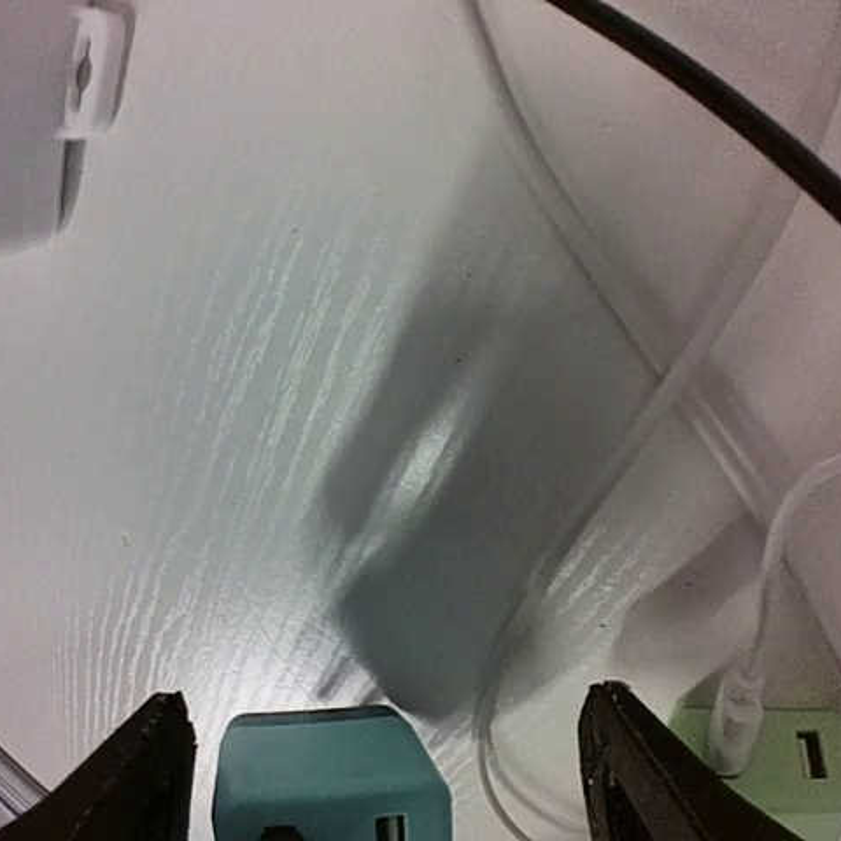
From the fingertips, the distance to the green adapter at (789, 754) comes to 0.076 m.
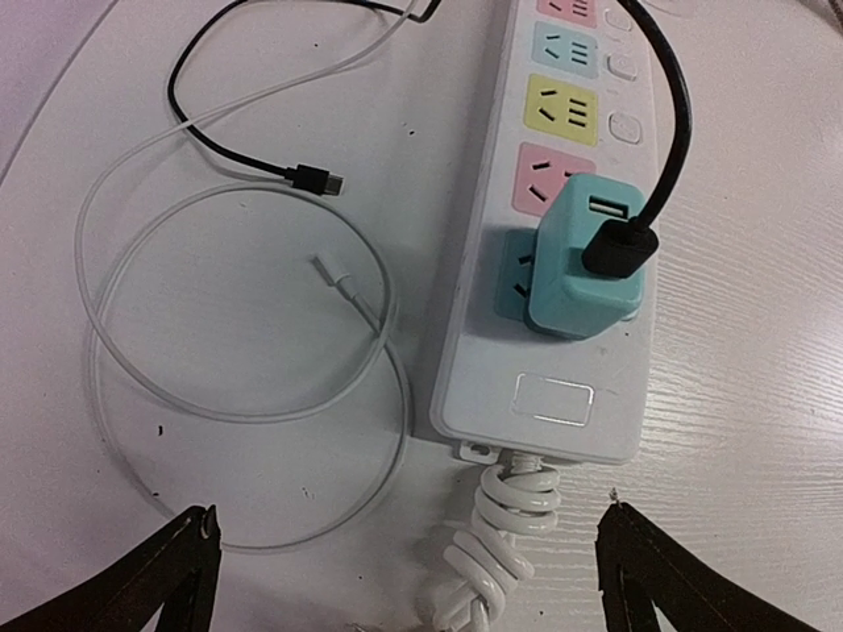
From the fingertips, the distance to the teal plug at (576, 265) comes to 0.080 m.
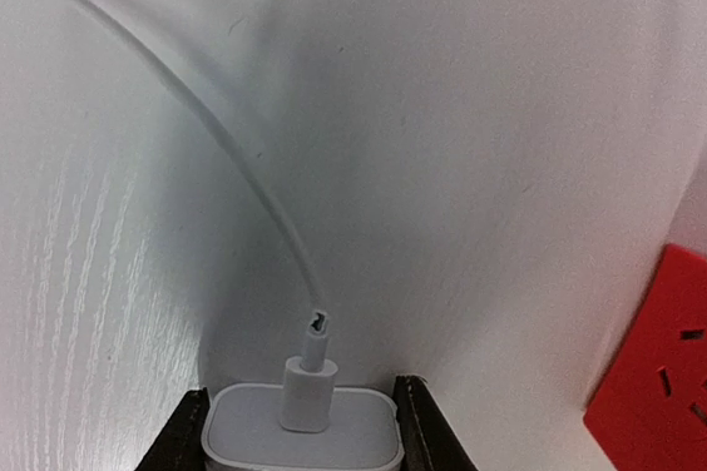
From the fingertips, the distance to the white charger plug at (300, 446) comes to 0.019 m.
